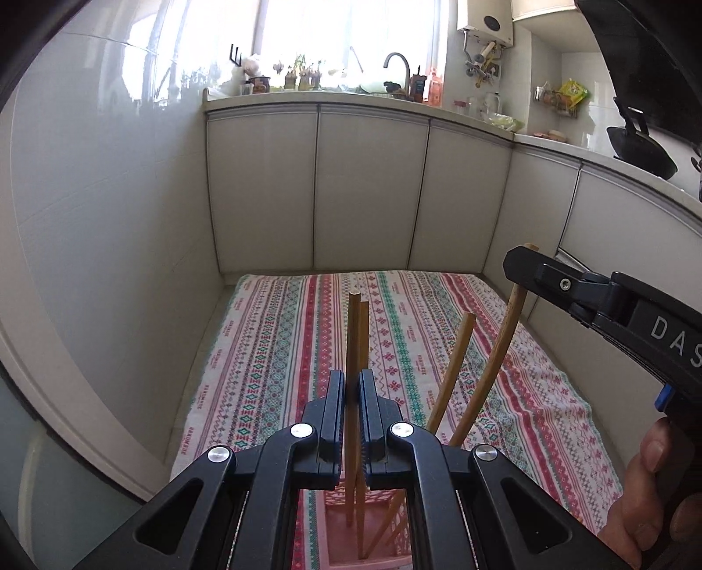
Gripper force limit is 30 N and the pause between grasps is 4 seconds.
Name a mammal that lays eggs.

The platypus is a mammal that lays eggs.

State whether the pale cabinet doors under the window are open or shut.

Shut

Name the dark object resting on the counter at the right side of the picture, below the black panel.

It is a black wok-like pan.

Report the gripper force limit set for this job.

The gripper force limit is 30 N.

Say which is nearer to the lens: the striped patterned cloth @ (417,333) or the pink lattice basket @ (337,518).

The pink lattice basket.

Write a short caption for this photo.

Gripper reaching for chopsticks in a kitchen

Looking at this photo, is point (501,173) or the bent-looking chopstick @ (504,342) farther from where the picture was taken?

Point (501,173).

